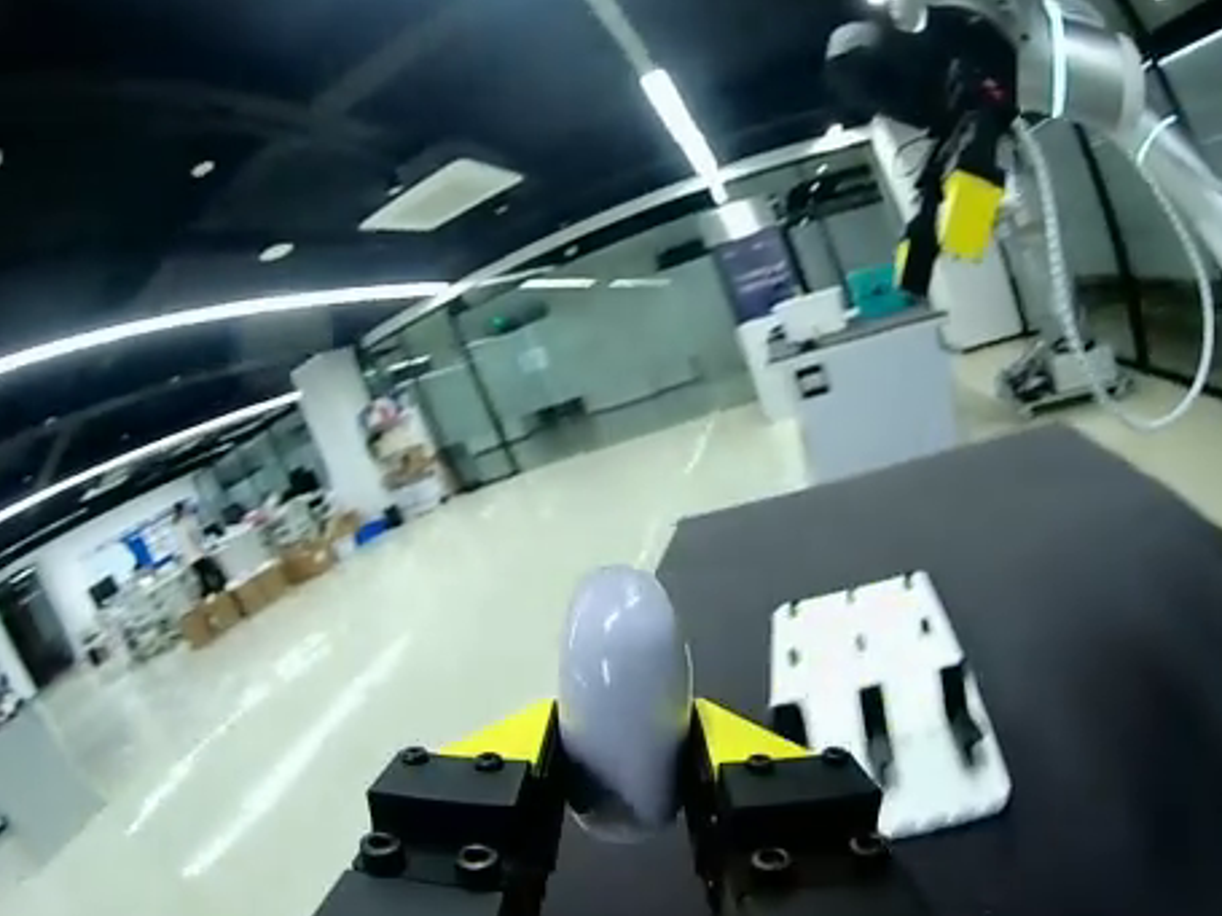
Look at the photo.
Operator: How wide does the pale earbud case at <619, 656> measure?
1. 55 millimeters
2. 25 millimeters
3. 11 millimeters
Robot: 2
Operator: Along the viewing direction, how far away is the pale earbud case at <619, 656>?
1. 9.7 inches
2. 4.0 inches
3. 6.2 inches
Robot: 2
